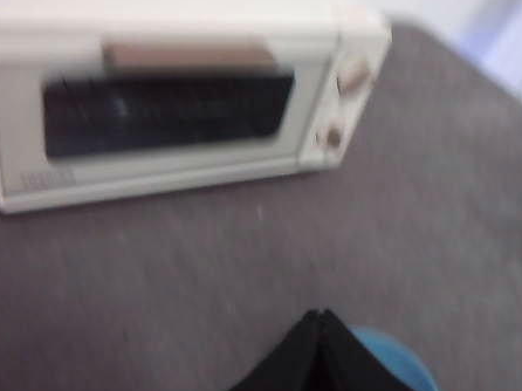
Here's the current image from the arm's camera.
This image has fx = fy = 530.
How much more must the gripper move forward for its fingers to be level with the blue bowl at [402, 363]? (in centimeters)

26.0

Which vertical way does the arm shift, in its camera's picture, to aim straight at the blue bowl at [402, 363]?

down

With respect to the gripper, is the blue bowl at [402, 363] located on the left or on the right?

right

